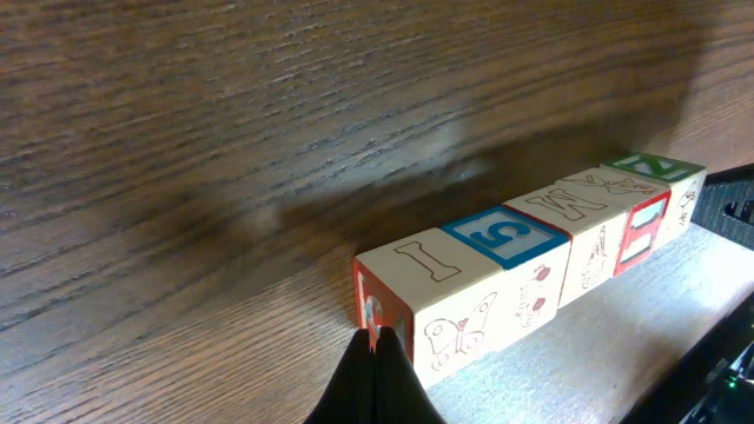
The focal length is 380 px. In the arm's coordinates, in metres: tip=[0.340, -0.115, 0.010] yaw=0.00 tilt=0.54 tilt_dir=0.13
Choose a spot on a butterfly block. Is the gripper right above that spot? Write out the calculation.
Butterfly block: at (567, 207)
Where the gripper would land: (335, 300)
Offset right in the image ≈ 0.082 m
Offset up in the image ≈ 0.019 m
Image right, in the arm's axes = (cos(yaw), sin(yaw)) = (cos(0.00), sin(0.00)) = (1.000, 0.000)
Image up, in the arm's axes = (-sin(yaw), cos(yaw)) = (0.000, 1.000)
Move = offset right × image right + offset up × image up = 0.082 × (1.000, 0.000) + 0.019 × (0.000, 1.000) = (0.082, 0.019) m
New position = tip + move = (0.340, -0.115) + (0.082, 0.019) = (0.422, -0.096) m
Distance to move = √(0.082² + 0.019²) = 0.084 m
Lined up (within 0.02 m)? 0.084 ≥ 0.02, so no
